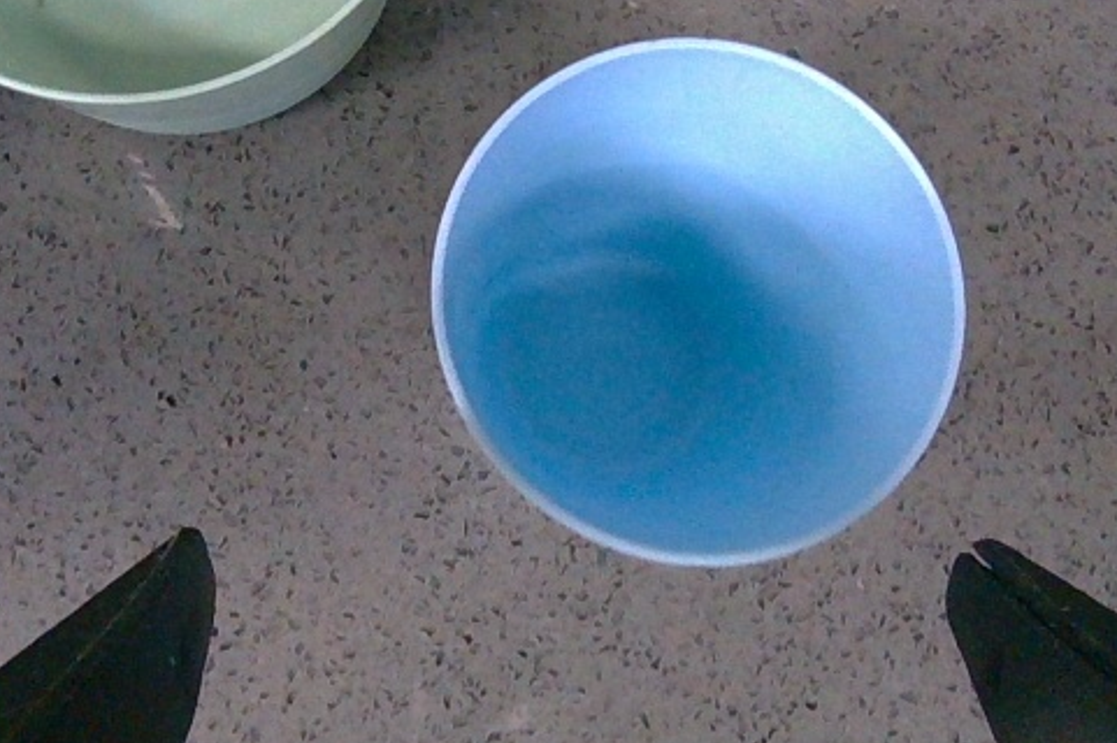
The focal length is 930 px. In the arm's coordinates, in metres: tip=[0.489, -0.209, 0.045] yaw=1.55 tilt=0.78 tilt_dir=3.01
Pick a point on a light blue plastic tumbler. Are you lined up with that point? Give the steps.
Light blue plastic tumbler: pixel (702, 307)
Going straight down, the gripper lands at: (470, 586)
Error right in the picture: about 0.050 m
Error up in the picture: about 0.063 m
Picture right, in the arm's axes = (cos(yaw), sin(yaw)) = (cos(1.55), sin(1.55)) = (0.021, 1.000)
Picture up, in the arm's axes = (-sin(yaw), cos(yaw)) = (-1.000, 0.021)
Move = error right * picture right + error up * picture up = 0.050 * (0.021, 1.000) + 0.063 * (-1.000, 0.021) = (-0.062, 0.051) m
Target = tip + move = (0.489, -0.209) + (-0.062, 0.051) = (0.427, -0.158) m
Distance to move = sqrt((-0.062)^2 + 0.051^2) = 0.080 m
Lined up (within 0.02 m)? 0.080 >= 0.02, so no
